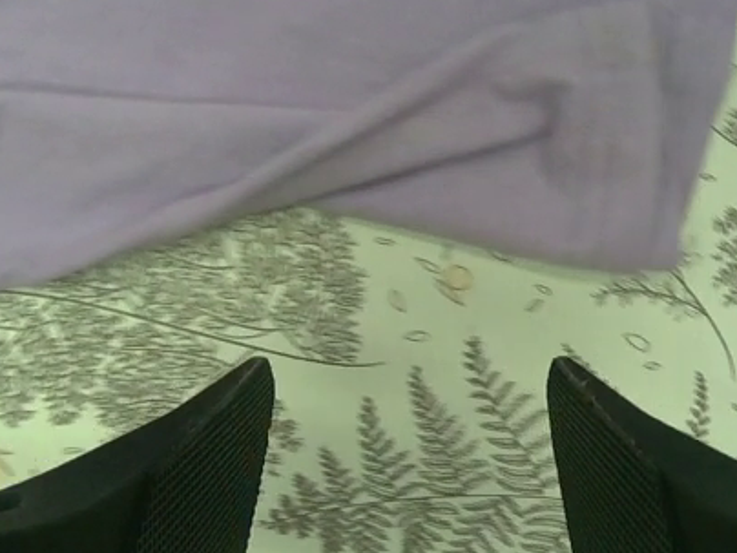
distance from fingertips to the cloth @ column 112, row 42: 5.1 inches
